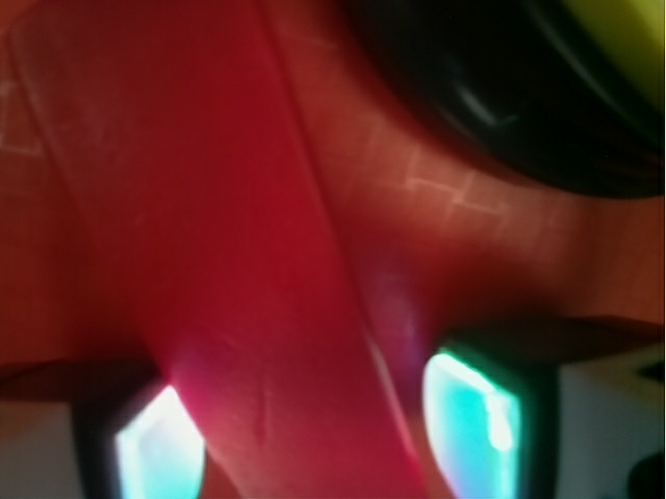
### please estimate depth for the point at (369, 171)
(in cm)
~5.9 centimetres

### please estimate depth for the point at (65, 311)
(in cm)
~6.2 centimetres

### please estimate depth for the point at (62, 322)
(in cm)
~6.2 centimetres

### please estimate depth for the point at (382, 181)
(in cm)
~5.9 centimetres

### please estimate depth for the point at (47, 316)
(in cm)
~6.2 centimetres

